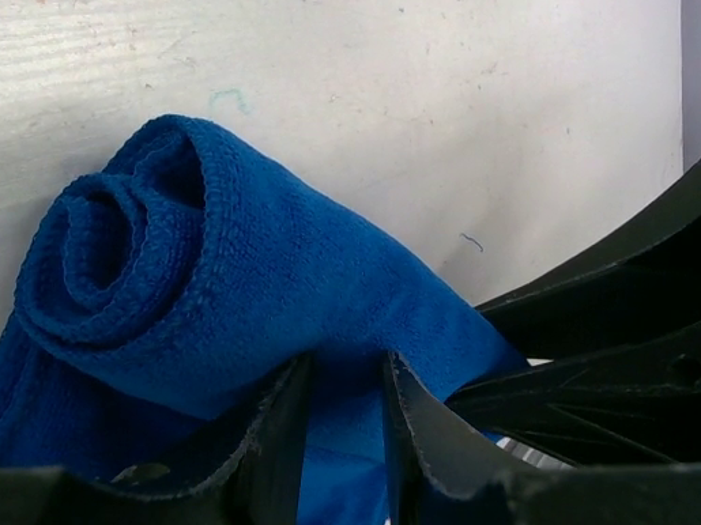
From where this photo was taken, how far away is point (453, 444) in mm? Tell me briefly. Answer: Close to 83 millimetres.
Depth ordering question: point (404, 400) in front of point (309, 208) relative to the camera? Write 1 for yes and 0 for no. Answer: 1
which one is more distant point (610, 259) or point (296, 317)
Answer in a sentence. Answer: It would be point (610, 259).
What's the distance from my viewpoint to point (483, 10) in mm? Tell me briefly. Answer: Maybe 265 millimetres.
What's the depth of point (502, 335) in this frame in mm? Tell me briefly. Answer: About 190 millimetres from the camera.
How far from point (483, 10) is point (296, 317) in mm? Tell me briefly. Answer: Looks like 213 millimetres.
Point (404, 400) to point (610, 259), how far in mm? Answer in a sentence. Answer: They're about 103 millimetres apart.
